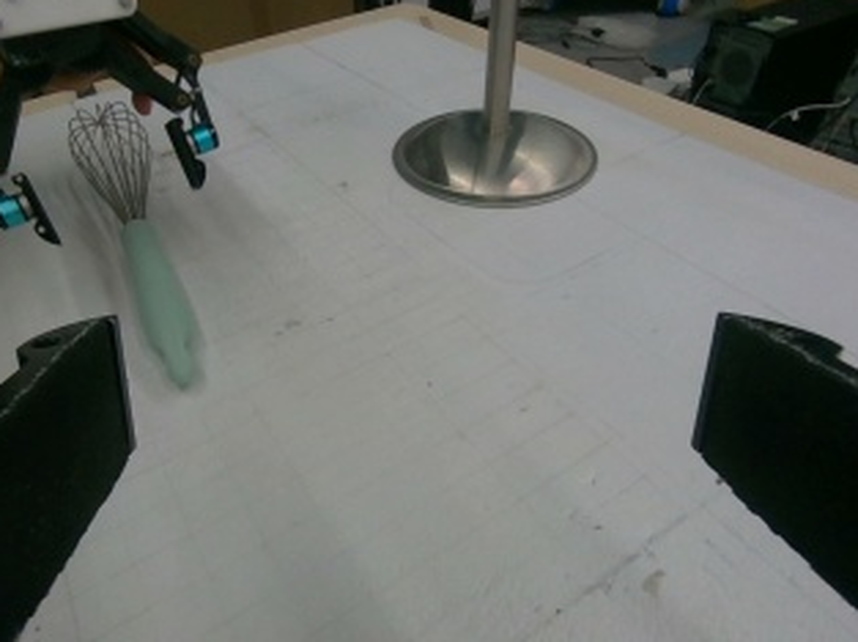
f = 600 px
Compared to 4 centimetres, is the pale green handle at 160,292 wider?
No

